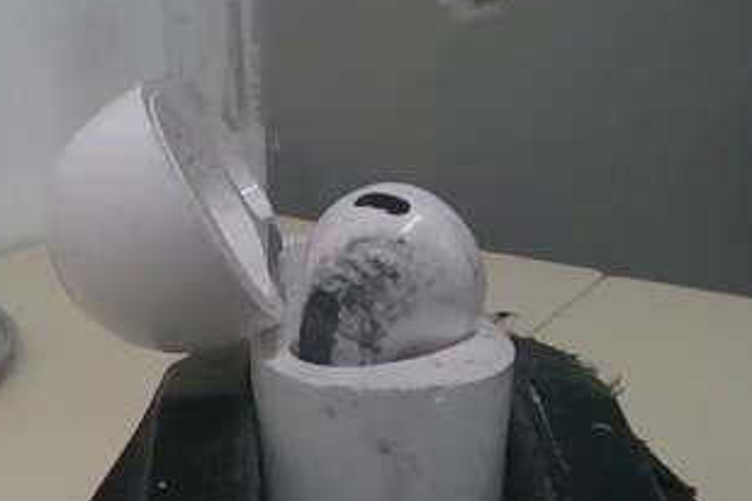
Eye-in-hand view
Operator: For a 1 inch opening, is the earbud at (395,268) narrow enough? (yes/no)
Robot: yes
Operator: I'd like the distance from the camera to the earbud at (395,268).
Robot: Somewhere near 2.8 inches.
